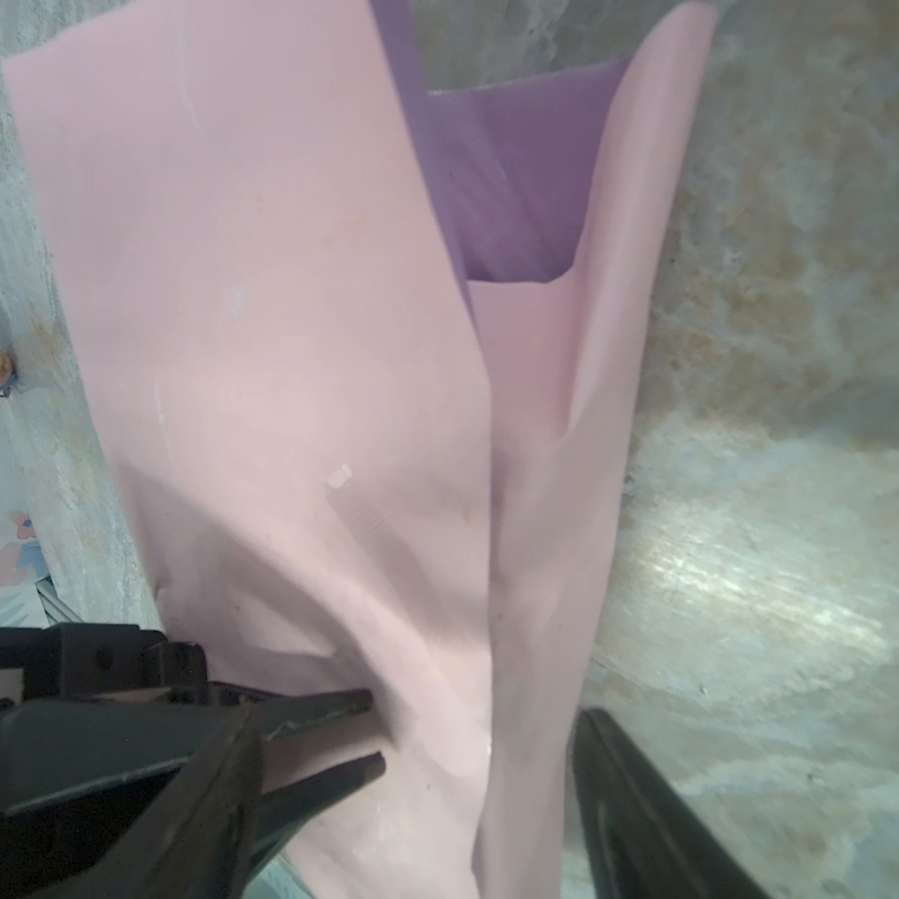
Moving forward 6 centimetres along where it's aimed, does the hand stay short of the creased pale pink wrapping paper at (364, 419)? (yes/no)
No.
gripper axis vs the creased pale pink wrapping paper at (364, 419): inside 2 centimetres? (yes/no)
No.
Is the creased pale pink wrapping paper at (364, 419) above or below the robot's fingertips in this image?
Above.
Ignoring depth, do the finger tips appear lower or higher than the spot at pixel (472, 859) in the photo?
Higher.
